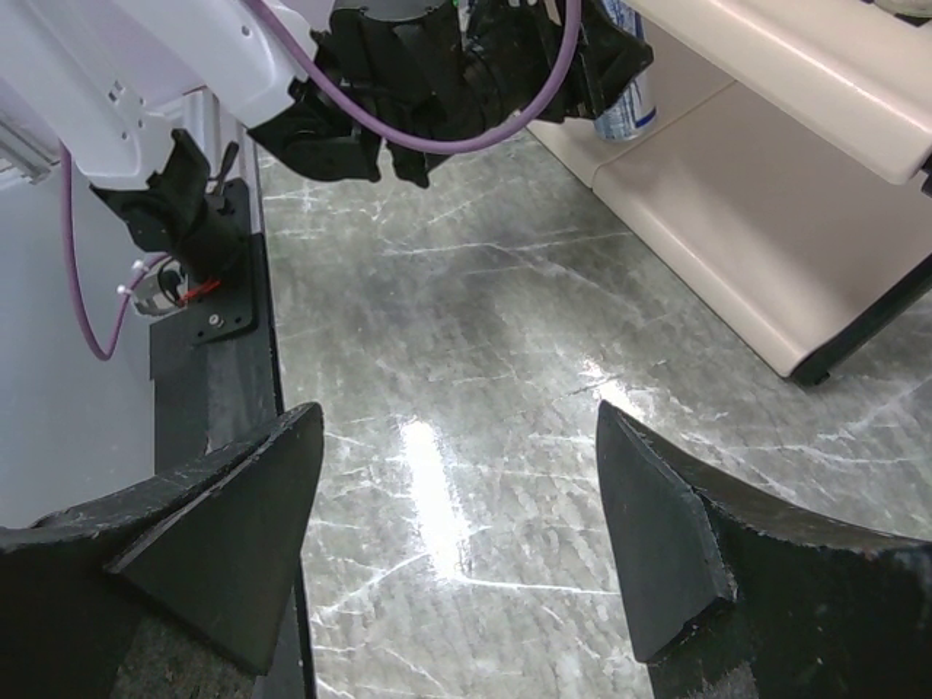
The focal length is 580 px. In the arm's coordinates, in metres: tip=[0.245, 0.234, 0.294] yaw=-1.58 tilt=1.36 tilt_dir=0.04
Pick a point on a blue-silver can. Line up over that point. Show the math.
Blue-silver can: at (632, 115)
Where the gripper would land: (564, 557)
Offset right in the image ≈ 0.082 m
Offset up in the image ≈ 0.320 m
Image right, in the arm's axes = (cos(yaw), sin(yaw)) = (cos(-1.58), sin(-1.58)) = (-0.009, -1.000)
Image up, in the arm's axes = (-sin(yaw), cos(yaw)) = (1.000, -0.009)
Move = offset right * image right + offset up * image up = 0.082 * (-0.009, -1.000) + 0.320 * (1.000, -0.009) = (0.319, -0.085) m
Target = tip + move = (0.245, 0.234) + (0.319, -0.085) = (0.564, 0.149) m
Distance to move = sqrt(0.319^2 + (-0.085)^2) = 0.330 m
Lined up to begin with (within 0.02 m)? 0.330 >= 0.02, so no
